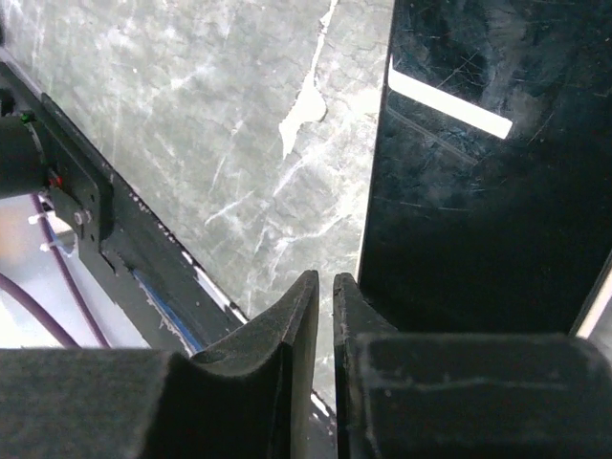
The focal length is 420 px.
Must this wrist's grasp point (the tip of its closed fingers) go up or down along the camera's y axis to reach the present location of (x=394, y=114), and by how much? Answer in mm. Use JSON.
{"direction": "up", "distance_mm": 54}

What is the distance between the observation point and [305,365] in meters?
0.109

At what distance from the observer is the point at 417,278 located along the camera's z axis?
0.448ft

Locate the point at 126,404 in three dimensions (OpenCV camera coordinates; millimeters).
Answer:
(-13, 13, 32)

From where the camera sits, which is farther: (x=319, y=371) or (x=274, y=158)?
(x=319, y=371)

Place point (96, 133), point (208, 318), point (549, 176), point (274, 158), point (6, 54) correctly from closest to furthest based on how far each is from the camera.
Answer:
point (549, 176) → point (274, 158) → point (208, 318) → point (96, 133) → point (6, 54)

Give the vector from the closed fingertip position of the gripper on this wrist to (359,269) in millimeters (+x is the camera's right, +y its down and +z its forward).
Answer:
(13, -3, 11)

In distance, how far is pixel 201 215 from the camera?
243 millimetres

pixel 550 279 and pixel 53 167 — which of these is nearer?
pixel 550 279

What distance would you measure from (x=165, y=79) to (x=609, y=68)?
8.14 inches

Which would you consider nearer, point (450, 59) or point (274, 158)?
point (450, 59)

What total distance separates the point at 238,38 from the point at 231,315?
0.150m

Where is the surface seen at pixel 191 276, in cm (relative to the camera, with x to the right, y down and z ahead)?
(-7.2, 3.0, 27.0)

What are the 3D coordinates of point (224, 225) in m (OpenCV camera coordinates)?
(-0.044, -0.002, 0.229)

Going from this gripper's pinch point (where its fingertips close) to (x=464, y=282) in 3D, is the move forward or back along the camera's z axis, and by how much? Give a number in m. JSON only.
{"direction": "back", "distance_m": 0.025}

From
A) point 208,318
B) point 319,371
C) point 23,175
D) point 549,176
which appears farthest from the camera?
point 23,175

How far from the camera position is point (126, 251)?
0.326 m

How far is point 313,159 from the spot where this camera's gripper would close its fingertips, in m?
0.052

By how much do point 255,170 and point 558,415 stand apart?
0.589 ft

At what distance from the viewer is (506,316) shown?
0.118 metres

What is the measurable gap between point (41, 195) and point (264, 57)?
0.354 meters

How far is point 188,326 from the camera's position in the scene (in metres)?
0.292

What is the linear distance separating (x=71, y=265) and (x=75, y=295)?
0.029 meters

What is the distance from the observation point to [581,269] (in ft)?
0.330

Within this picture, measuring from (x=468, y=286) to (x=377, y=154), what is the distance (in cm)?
5.1

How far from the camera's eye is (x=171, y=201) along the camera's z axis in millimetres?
262

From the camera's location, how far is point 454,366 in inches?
1.25
